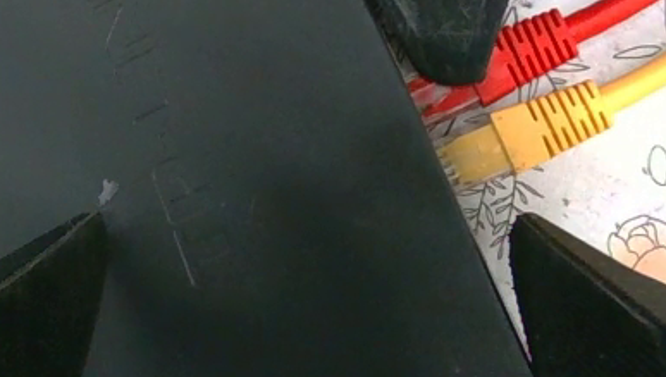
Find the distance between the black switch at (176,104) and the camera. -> The depth is 152 millimeters.
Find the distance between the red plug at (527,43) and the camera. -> The depth is 152 millimeters.
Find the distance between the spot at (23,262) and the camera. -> The depth is 113 millimeters.
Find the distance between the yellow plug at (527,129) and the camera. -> The depth is 151 millimeters.
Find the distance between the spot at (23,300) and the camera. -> The depth is 107 millimeters.
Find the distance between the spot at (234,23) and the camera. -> The depth is 151 millimeters.
